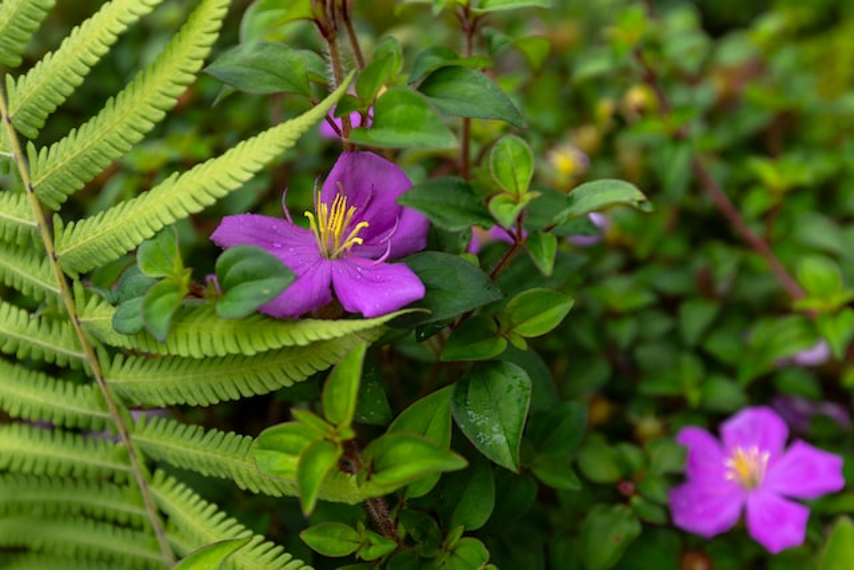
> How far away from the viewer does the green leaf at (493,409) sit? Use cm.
32.0 centimeters
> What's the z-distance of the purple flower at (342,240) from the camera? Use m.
0.339 meters
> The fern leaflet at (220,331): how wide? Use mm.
12 millimeters
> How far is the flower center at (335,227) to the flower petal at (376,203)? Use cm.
1.3 centimeters
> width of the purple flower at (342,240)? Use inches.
2.2 inches
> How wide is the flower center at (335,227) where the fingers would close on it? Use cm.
1.5 centimeters
